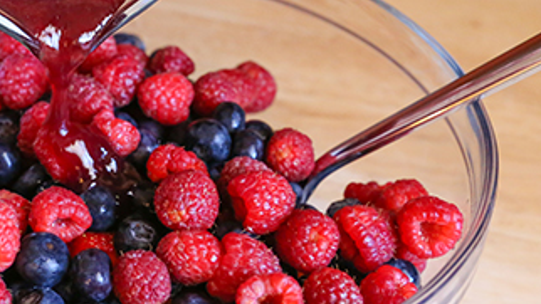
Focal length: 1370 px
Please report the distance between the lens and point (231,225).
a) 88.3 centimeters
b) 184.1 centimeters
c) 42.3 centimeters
c
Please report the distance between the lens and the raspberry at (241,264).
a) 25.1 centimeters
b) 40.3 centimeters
b
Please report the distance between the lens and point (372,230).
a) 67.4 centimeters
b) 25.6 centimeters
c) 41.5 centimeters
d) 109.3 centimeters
c
